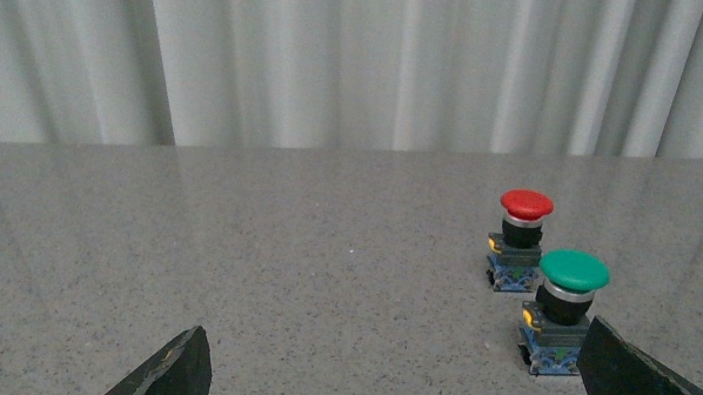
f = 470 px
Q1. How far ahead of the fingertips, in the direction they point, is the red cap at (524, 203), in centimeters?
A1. 23.3

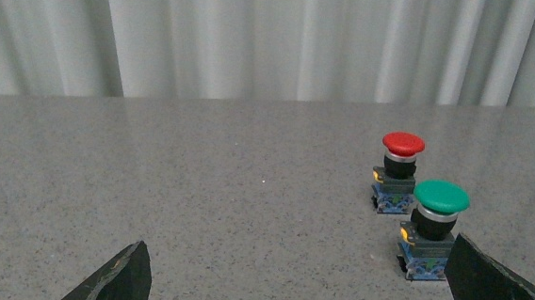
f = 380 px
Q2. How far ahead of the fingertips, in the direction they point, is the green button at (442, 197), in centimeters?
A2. 14.2

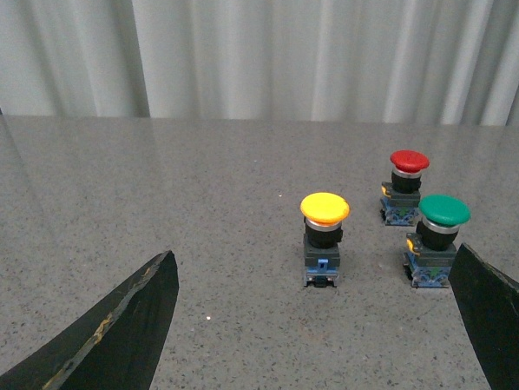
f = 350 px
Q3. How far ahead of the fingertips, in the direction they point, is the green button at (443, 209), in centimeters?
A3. 14.3

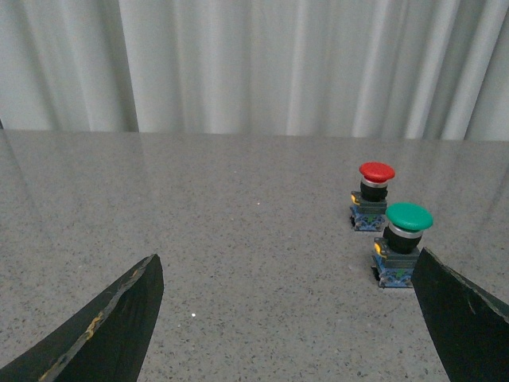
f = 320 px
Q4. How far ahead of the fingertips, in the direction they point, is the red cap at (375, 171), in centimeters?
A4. 23.3

